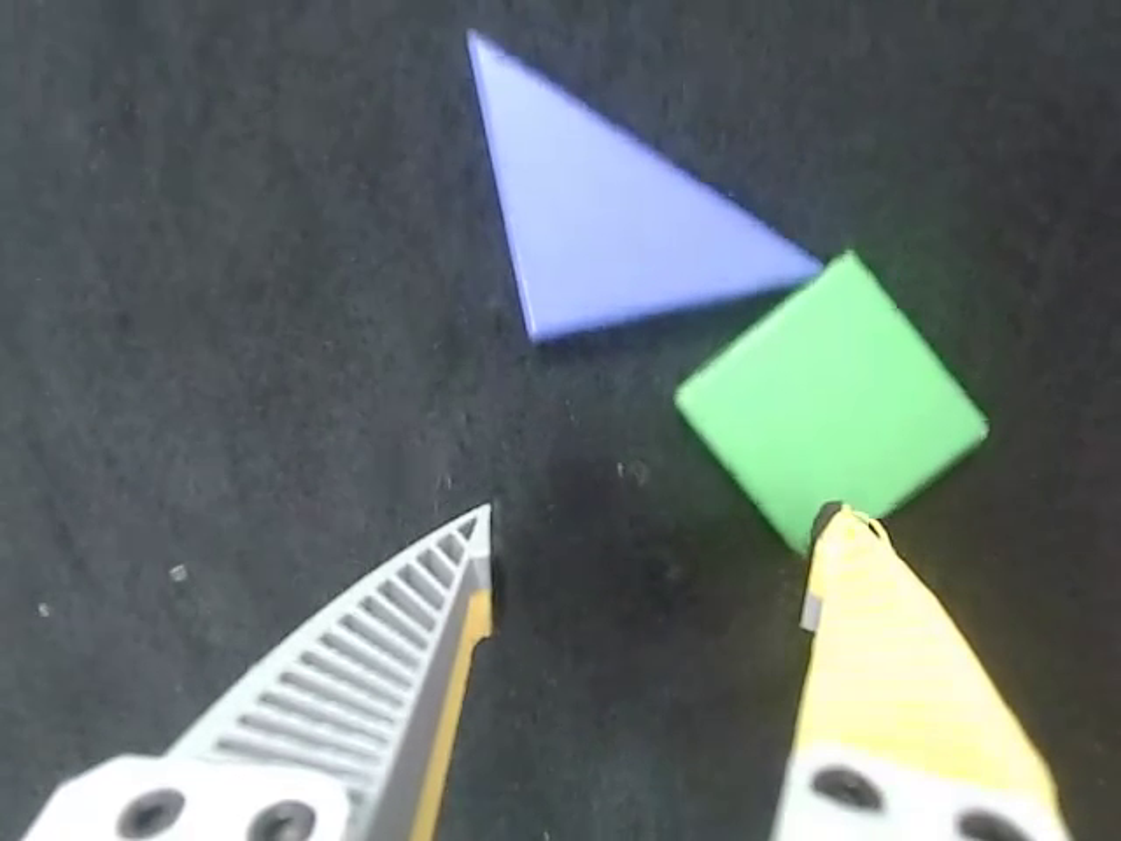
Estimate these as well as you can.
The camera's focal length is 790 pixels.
Operator: Printed on a clear overhead transparency and flipped over, which side of the green square would the purple triangle show up on, right or left?
A: left B: right
Robot: B: right
Operator: Would the purple triangle have to shift left in the image to move horizontally toward the green square?
A: yes B: no
Robot: B: no
